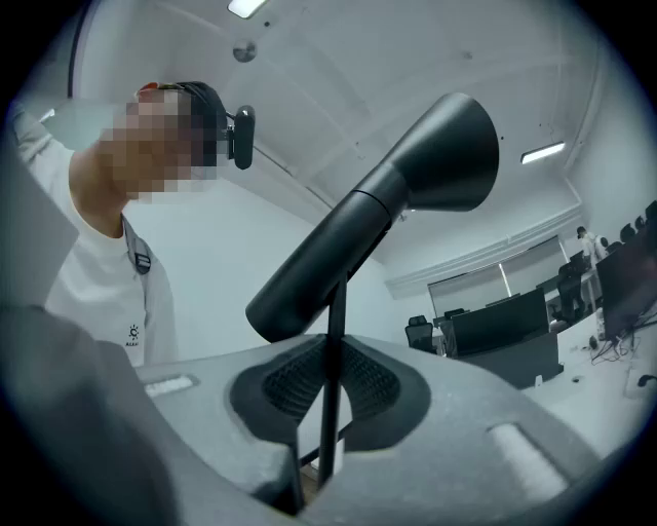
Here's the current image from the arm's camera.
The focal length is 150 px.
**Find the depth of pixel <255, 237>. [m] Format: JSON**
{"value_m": 1.28}

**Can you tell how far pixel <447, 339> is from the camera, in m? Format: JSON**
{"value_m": 2.05}

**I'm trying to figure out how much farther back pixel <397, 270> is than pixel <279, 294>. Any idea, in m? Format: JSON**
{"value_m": 3.46}

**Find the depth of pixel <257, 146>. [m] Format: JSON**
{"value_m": 1.88}

